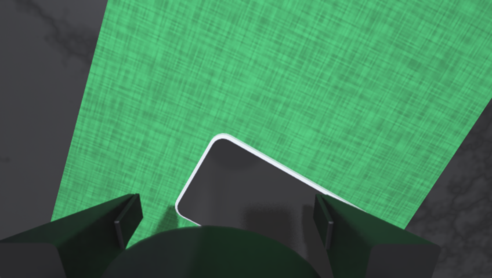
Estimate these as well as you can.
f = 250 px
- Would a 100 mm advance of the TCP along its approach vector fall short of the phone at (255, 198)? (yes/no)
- No.
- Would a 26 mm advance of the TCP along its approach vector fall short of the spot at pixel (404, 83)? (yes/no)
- Yes.
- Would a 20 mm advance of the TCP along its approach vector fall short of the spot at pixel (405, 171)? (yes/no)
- Yes.
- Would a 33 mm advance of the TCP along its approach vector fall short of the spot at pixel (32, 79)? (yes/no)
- Yes.
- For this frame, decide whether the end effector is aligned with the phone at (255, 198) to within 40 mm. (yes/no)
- Yes.
